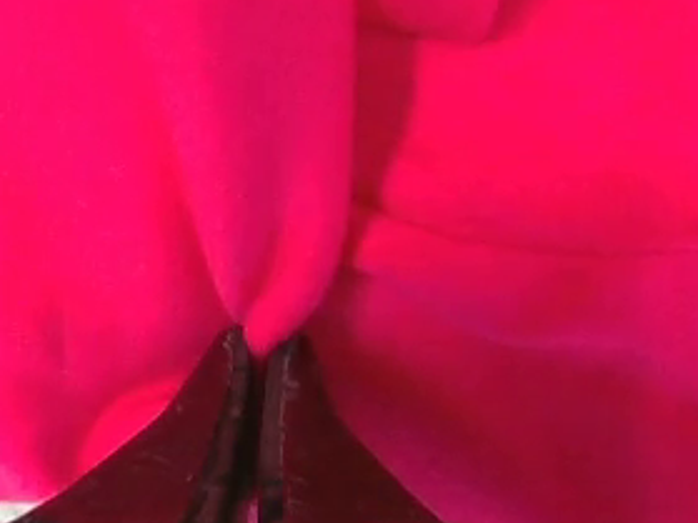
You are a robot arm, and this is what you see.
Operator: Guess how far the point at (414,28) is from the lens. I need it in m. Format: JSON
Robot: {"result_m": 0.122}
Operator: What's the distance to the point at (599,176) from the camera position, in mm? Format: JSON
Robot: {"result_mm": 125}
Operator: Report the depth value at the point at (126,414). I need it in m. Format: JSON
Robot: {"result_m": 0.147}
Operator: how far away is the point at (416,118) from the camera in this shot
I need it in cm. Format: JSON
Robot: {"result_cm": 12.8}
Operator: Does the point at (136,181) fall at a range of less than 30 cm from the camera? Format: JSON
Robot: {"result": true}
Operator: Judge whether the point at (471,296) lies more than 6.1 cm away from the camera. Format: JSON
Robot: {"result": true}
